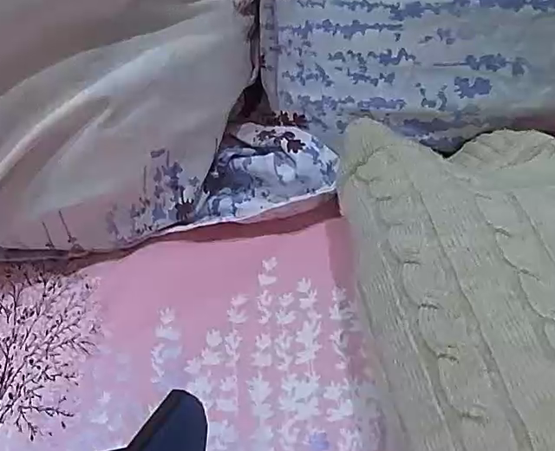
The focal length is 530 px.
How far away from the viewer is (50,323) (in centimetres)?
23.5

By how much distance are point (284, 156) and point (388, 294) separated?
0.119 meters

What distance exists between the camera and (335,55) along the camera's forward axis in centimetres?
23.5

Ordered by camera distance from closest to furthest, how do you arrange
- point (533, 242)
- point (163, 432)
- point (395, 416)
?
1. point (163, 432)
2. point (395, 416)
3. point (533, 242)

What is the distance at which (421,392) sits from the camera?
0.137 metres

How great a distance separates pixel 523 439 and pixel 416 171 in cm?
11.4

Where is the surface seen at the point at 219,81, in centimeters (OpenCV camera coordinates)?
(-3.0, -6.8, 25.0)

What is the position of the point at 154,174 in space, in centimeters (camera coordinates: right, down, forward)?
(-5.8, -2.3, 24.5)

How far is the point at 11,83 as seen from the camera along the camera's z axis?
20.7cm

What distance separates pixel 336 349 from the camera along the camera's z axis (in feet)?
0.646

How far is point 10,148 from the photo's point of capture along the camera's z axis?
21.9cm

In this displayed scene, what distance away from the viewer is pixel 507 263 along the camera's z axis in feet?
0.530

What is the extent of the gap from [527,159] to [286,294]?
12.1cm

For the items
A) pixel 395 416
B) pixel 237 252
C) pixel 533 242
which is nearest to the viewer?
pixel 395 416

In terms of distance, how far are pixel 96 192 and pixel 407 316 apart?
6.05 inches

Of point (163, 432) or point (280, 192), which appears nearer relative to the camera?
point (163, 432)

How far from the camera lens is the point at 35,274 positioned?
10.34 inches

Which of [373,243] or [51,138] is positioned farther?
[51,138]

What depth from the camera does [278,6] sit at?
0.248 m

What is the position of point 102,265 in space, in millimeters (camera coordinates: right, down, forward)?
(-88, 19, 257)

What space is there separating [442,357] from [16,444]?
17.6 cm

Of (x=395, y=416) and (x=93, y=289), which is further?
(x=93, y=289)

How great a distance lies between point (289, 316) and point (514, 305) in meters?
0.093
